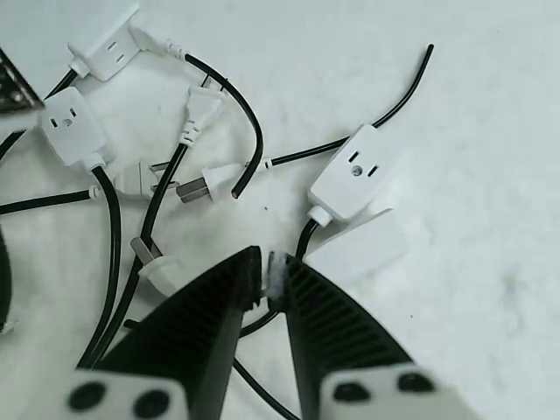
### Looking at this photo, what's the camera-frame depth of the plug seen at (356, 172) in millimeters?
205

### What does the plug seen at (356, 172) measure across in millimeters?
29

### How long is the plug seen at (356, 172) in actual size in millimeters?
59

